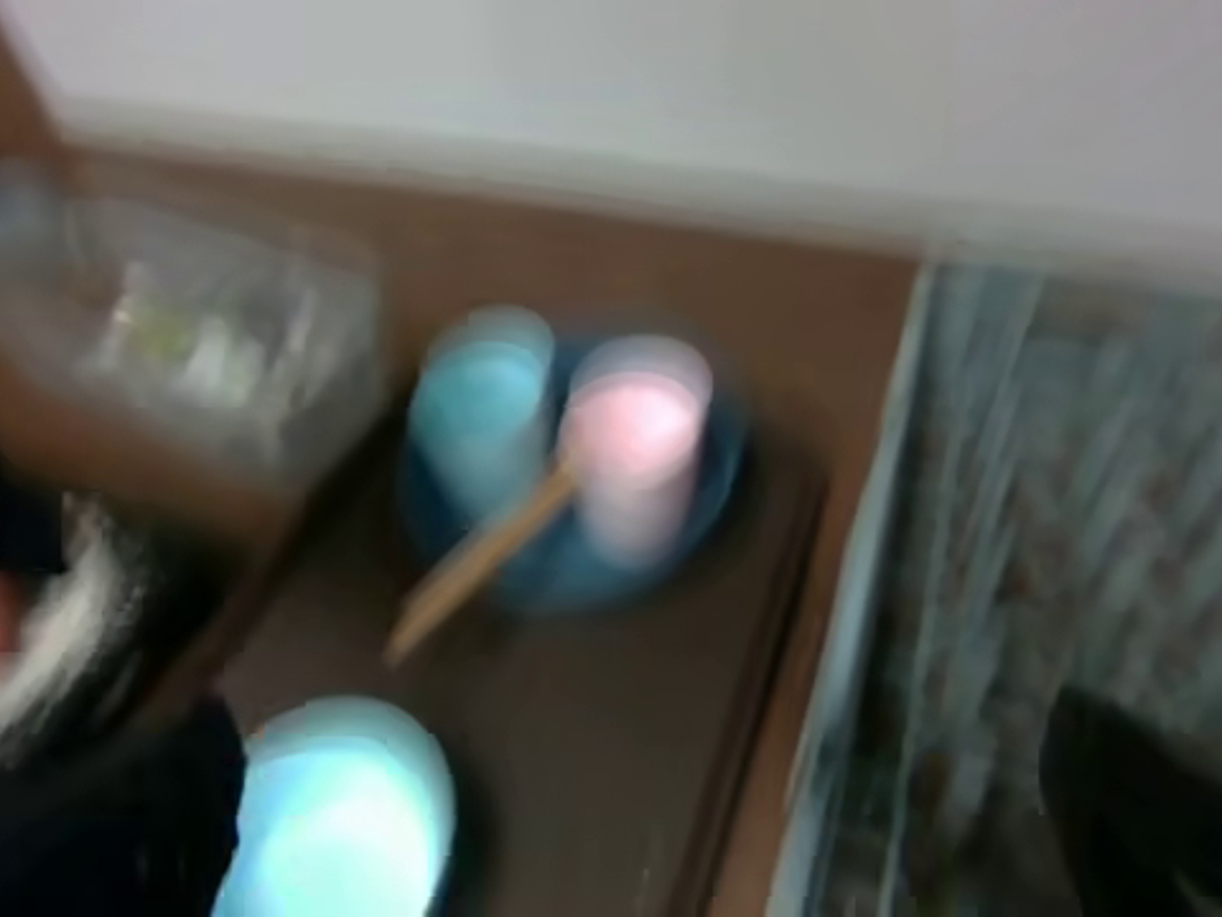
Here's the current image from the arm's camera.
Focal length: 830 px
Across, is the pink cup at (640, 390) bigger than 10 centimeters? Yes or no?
No
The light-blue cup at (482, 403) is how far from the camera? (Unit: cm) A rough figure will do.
50
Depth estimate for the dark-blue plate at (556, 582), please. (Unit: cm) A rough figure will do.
48
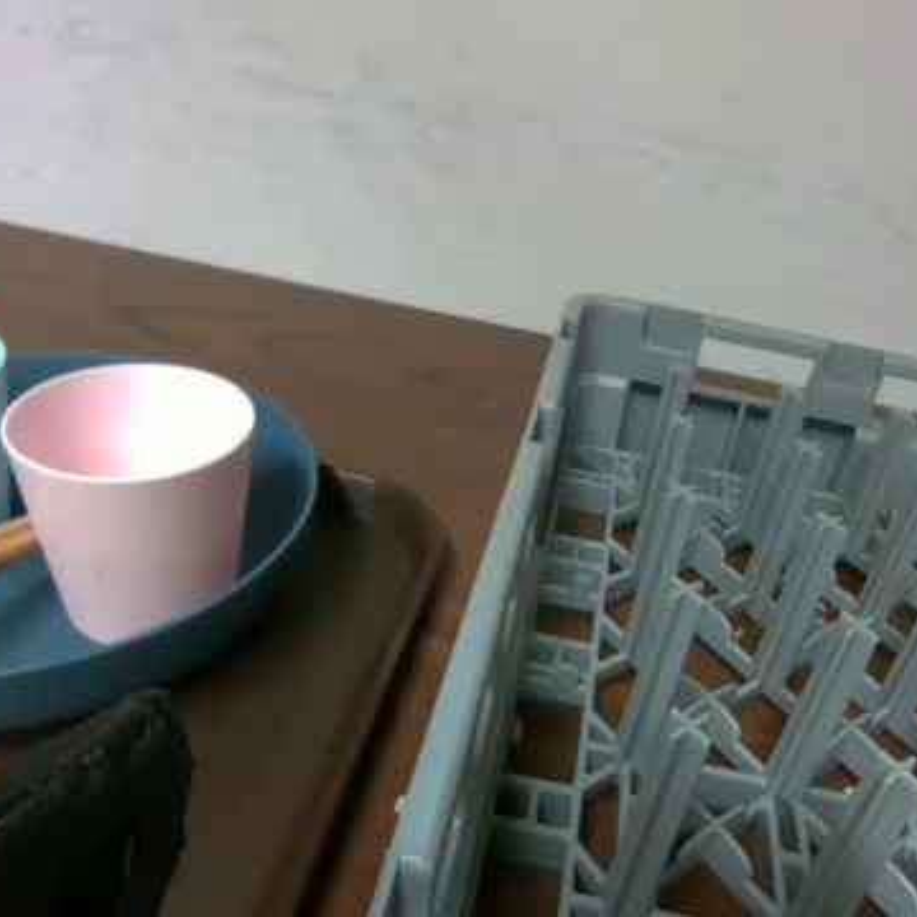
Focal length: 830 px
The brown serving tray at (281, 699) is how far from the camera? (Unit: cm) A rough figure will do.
29
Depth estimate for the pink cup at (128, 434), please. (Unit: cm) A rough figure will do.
31
